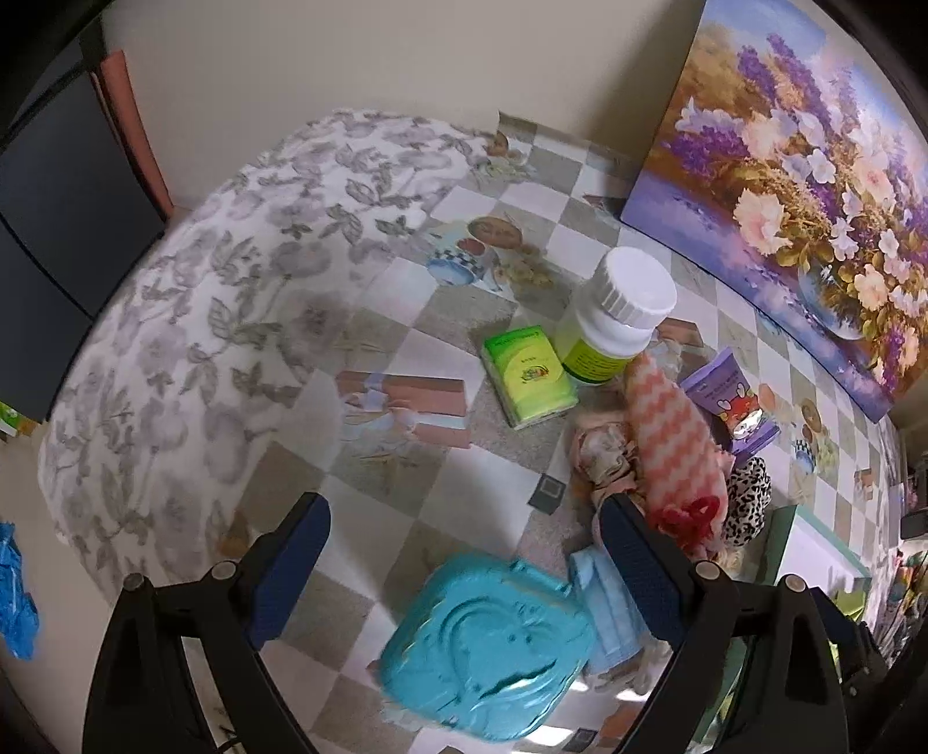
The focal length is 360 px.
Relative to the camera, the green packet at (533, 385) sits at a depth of 0.23 metres.
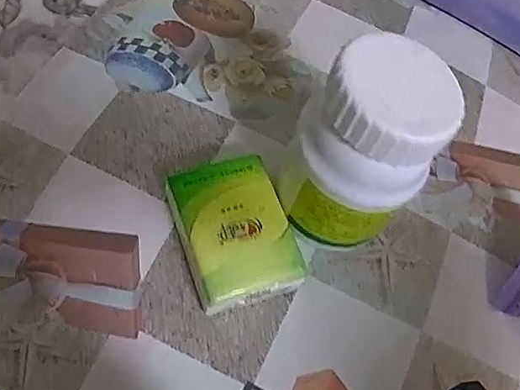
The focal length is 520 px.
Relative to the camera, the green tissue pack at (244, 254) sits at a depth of 0.22 metres.
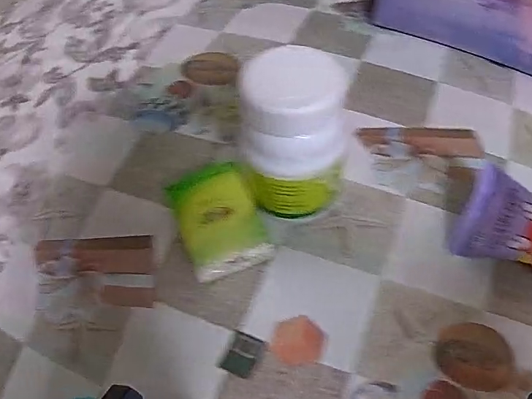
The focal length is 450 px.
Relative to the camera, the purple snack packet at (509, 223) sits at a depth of 0.26 metres.
